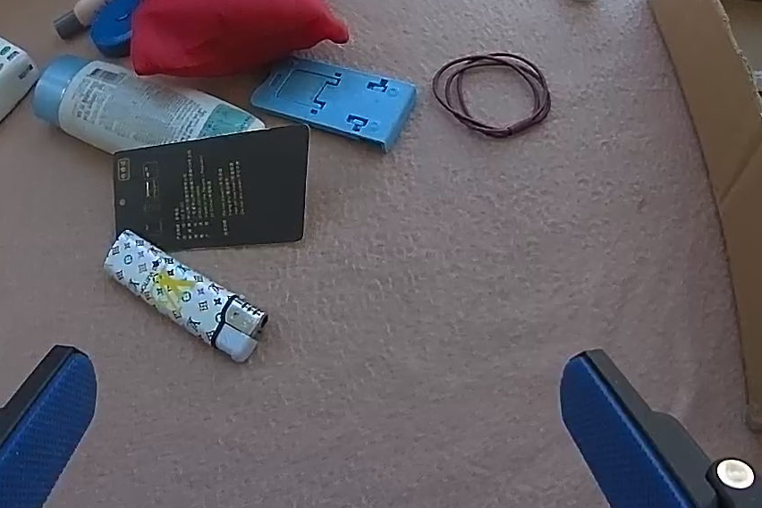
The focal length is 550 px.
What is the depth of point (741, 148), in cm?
17.2
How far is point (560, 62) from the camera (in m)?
0.256
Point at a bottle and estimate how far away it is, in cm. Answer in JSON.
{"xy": [97, 102], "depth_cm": 26.0}
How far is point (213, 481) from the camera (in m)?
0.188
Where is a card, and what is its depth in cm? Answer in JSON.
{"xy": [216, 190], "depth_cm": 23.7}
